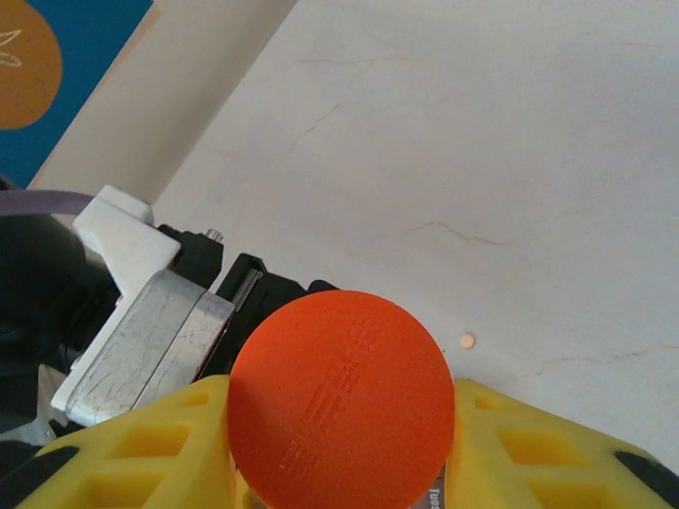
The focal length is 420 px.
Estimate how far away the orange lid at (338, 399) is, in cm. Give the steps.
Physical size ~ 4.6 cm
Edges: (228, 399), (453, 399)
Apparent size = 453 - 228 = 225 px
Distance = focal length * physical size / apparent size = 420 * 4.6 / 225 = 8.6 cm
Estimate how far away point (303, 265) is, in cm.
45.5
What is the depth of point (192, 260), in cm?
12.1
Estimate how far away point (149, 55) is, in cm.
59.7
